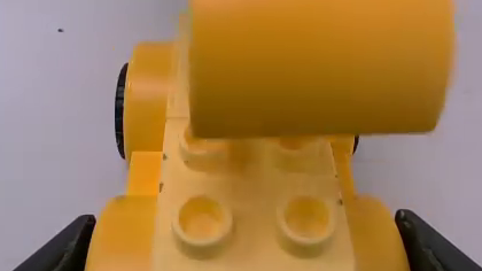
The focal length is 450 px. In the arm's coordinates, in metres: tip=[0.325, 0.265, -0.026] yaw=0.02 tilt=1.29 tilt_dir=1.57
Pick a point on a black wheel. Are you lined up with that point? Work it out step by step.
Black wheel: at (124, 69)
Where the gripper would land if lowered straight down: (248, 239)
Error right in the picture ≈ -0.032 m
Error up in the picture ≈ 0.038 m
Picture right, in the arm's axes = (cos(yaw), sin(yaw)) = (cos(0.02), sin(0.02)) = (1.000, 0.020)
Picture up, in the arm's axes = (-sin(yaw), cos(yaw)) = (-0.020, 1.000)
Move = error right × picture right + error up × picture up = -0.032 × (1.000, 0.020) + 0.038 × (-0.020, 1.000) = (-0.033, 0.037) m
New position = tip + move = (0.325, 0.265) + (-0.033, 0.037) = (0.292, 0.302) m
Length of the move = √((-0.033)² + 0.037²) = 0.050 m
Lined up (within 0.02 m)? 0.050 ≥ 0.02, so no
